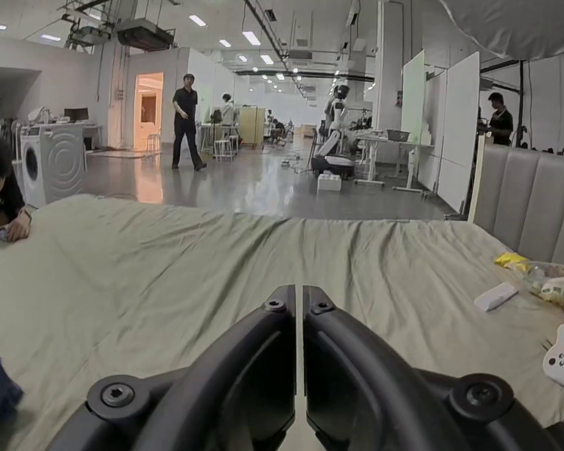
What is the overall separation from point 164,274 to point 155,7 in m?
7.825

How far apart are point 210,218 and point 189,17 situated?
7.872m

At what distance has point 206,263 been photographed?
2.176 feet

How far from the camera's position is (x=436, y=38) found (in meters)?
4.560

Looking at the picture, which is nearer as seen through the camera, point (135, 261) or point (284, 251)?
point (135, 261)

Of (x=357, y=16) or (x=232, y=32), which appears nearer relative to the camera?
(x=357, y=16)

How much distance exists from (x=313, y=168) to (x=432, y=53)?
471.3 centimetres

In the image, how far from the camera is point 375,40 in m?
5.329

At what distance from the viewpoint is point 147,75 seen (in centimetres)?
605.4

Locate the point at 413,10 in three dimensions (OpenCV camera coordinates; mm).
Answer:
(3064, -4921, 4036)

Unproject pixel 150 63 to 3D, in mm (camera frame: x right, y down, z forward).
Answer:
(-3976, -4484, 5902)

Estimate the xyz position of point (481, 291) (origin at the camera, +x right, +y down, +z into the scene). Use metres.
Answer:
(0.487, 0.190, 0.512)

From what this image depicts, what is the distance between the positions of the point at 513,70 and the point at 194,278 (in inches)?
376.16

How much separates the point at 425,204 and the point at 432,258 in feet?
8.649

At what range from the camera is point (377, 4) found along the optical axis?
14.886ft

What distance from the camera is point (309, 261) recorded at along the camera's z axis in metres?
0.699

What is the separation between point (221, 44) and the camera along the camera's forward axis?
6.306 m

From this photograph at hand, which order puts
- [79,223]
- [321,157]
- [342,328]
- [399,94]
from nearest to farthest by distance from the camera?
1. [342,328]
2. [79,223]
3. [321,157]
4. [399,94]

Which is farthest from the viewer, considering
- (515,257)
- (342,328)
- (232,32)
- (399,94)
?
(232,32)

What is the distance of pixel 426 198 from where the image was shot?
127.13 inches

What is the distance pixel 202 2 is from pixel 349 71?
460.6cm

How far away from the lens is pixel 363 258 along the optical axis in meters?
0.715

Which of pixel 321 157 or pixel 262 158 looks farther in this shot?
pixel 262 158
